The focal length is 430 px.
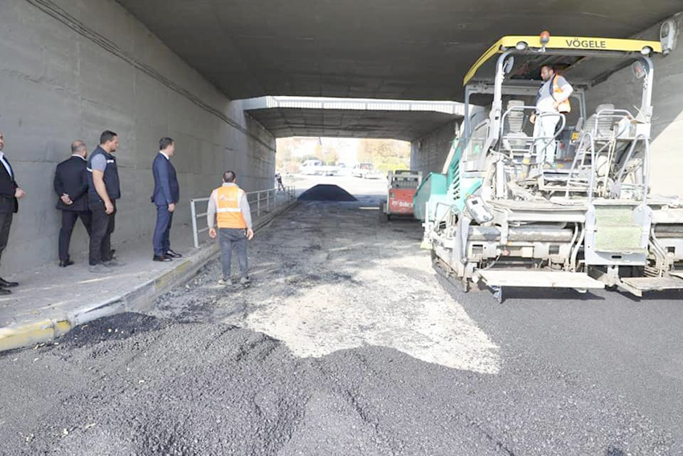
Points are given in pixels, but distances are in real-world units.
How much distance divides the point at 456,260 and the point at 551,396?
2628mm

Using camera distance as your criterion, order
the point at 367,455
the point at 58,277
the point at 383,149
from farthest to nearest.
the point at 383,149 > the point at 58,277 > the point at 367,455

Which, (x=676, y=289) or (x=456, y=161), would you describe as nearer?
(x=676, y=289)

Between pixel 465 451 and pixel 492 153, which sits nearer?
pixel 465 451

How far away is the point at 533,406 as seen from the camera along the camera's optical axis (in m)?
3.01

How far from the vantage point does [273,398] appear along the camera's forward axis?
10.1ft

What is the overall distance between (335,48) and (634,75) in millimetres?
6179

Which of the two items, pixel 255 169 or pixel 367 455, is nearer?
pixel 367 455

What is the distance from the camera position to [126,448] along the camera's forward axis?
2.48 m

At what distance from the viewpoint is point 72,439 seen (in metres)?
2.56

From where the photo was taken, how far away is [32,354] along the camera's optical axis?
3.64 m

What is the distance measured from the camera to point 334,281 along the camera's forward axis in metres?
6.53

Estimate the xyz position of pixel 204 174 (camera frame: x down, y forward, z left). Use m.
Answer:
(-1.58, 12.71, 4.03)

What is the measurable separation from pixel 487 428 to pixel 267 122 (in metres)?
22.0

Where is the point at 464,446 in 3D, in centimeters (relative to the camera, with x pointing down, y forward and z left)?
(130, 257, -73)

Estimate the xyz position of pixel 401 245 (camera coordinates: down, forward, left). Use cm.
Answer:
(41, 1009, -140)

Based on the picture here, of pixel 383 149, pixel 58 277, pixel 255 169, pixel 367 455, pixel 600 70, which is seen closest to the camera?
pixel 367 455

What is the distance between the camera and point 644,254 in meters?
5.12

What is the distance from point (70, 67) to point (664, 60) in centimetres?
957

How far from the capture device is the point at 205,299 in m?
5.57

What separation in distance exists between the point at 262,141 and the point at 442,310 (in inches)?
791

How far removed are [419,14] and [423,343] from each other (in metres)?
6.25

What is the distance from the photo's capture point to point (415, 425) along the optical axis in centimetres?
278
